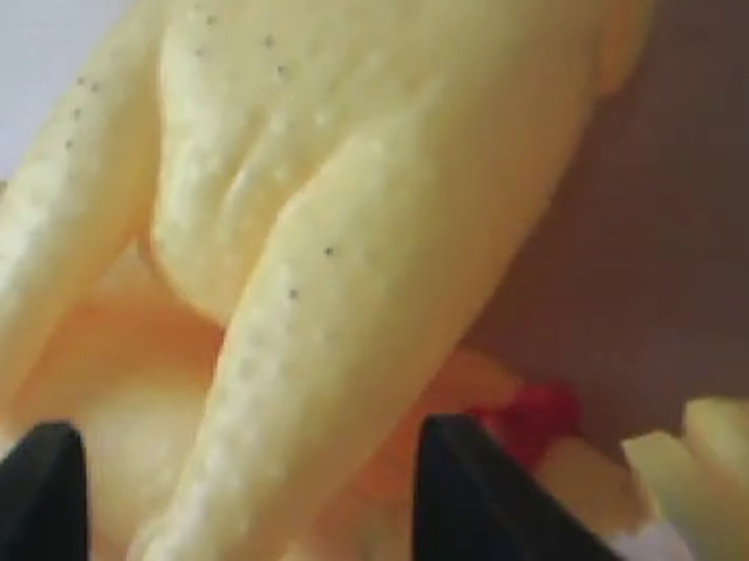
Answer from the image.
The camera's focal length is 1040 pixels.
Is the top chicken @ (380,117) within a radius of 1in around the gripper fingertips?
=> no
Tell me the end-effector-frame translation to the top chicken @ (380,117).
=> right 0.7in, then up 1.4in, then forward 1.8in
